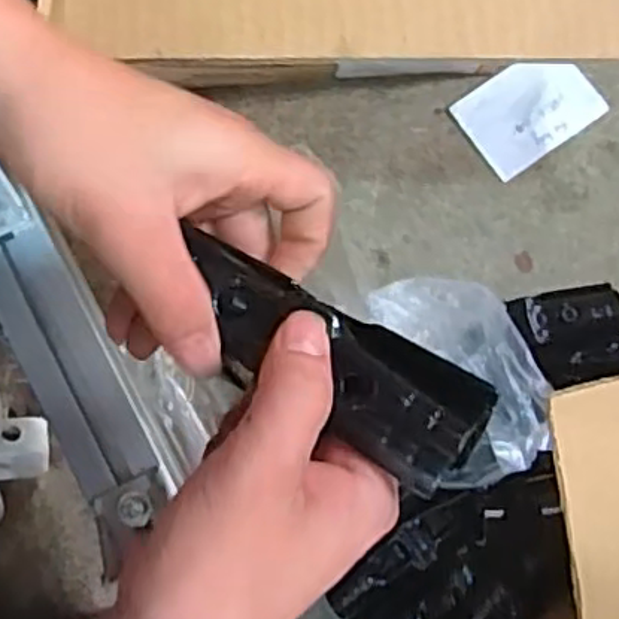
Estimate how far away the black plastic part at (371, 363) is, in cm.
29.3
